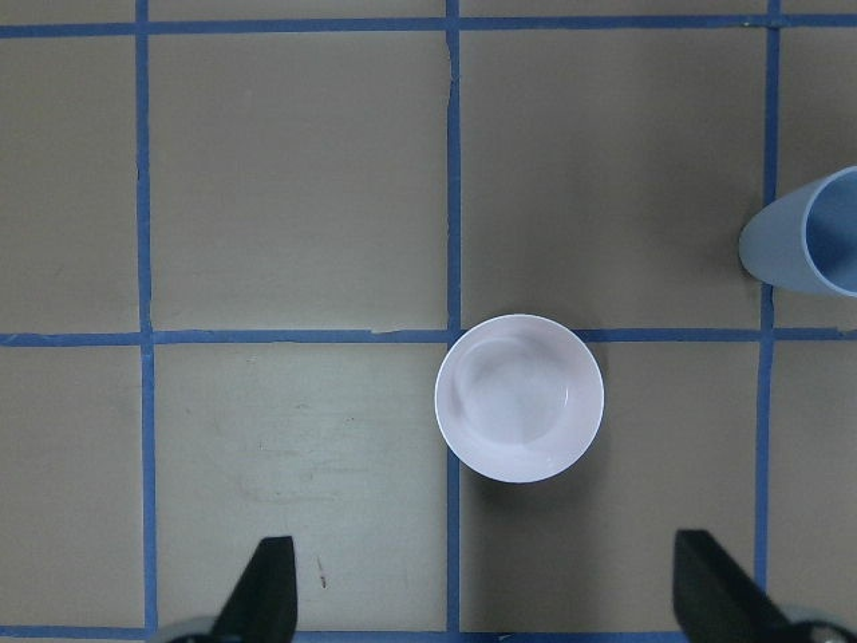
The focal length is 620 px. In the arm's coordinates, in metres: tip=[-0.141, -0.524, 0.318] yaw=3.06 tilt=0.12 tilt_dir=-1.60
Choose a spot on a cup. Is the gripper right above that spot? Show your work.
Cup: pixel (798, 244)
Spot straight below the gripper: (455, 403)
Gap right in the image: about 0.209 m
Gap up in the image: about 0.104 m
Image right, in the arm's axes = (cos(yaw), sin(yaw)) = (cos(3.06), sin(3.06)) = (-0.997, 0.082)
Image up, in the arm's axes = (-sin(yaw), cos(yaw)) = (-0.082, -0.997)
Move = gap right * image right + gap up * image up = 0.209 * (-0.997, 0.082) + 0.104 * (-0.082, -0.997) = (-0.217, -0.087) m
New position = tip + move = (-0.141, -0.524) + (-0.217, -0.087) = (-0.358, -0.611) m
Length of the move = sqrt((-0.217)^2 + (-0.087)^2) = 0.234 m
Lined up (within 0.02 m)? 0.234 >= 0.02, so no
